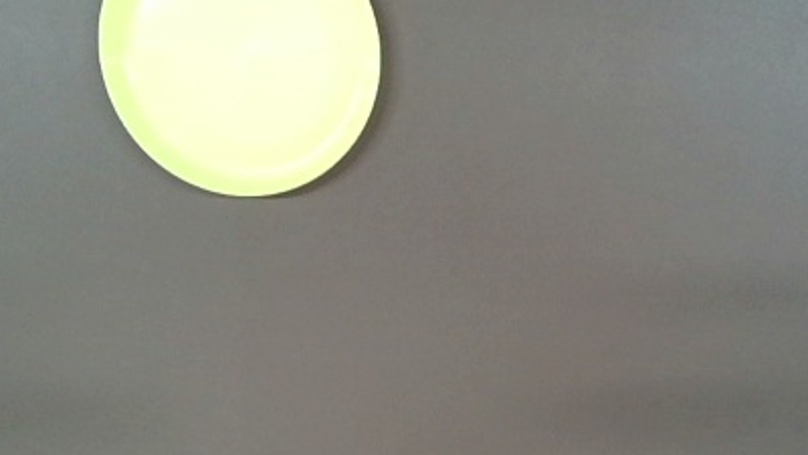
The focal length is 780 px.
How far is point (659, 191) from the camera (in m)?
0.57
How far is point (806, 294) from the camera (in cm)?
59.3
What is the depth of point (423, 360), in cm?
59.8
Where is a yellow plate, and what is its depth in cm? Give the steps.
Location: (239, 35)
Edges: (99, 49), (378, 49)
Span in pixels = 378 − 99 = 279 px
Real span ≈ 18.4 cm
Distance = focal length × real span / span in pixels = 780 × 18.4 / 279 = 51.4 cm
